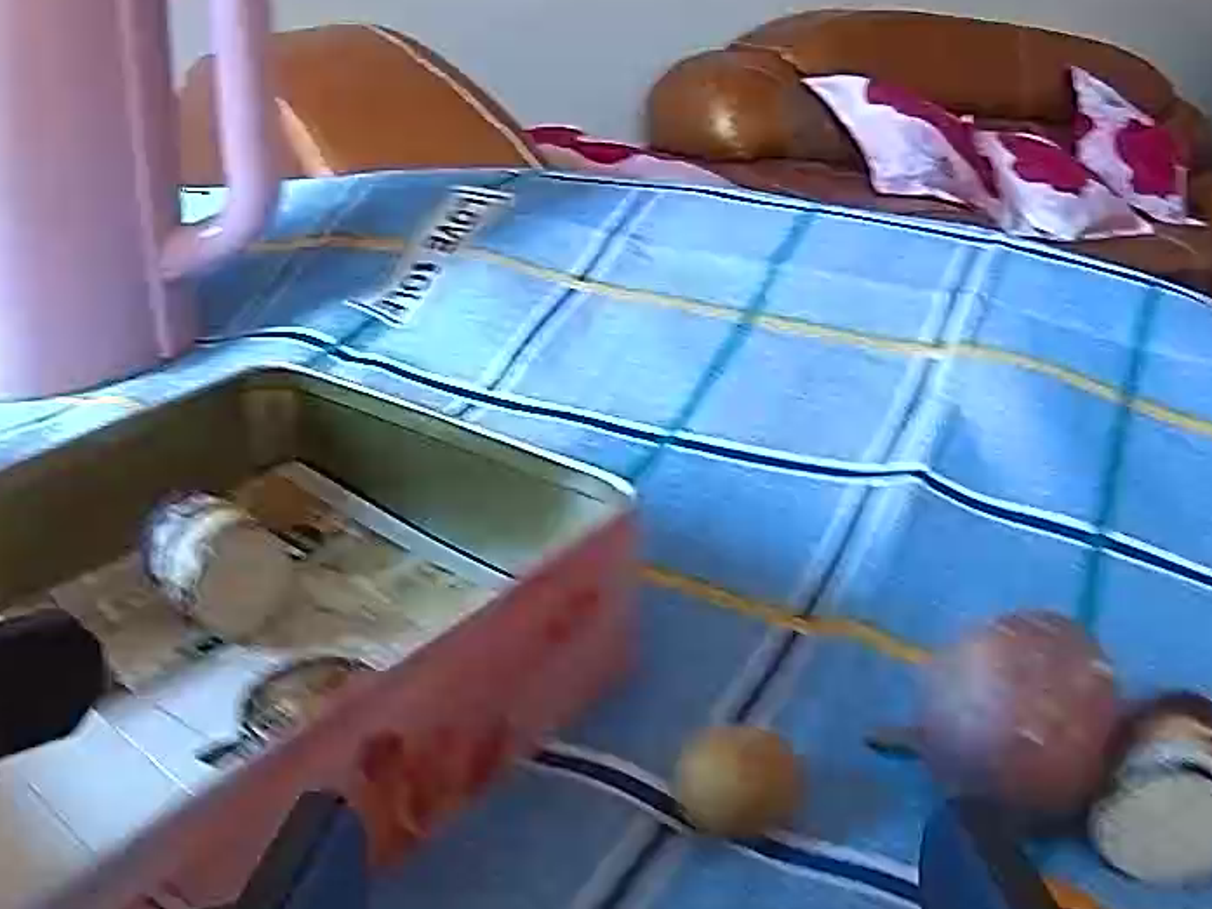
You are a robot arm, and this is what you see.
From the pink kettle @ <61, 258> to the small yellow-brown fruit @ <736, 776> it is 14 inches.
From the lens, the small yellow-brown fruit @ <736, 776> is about 8 inches away.
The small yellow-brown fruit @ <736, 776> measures 1 inch across.
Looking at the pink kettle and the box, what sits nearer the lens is the box.
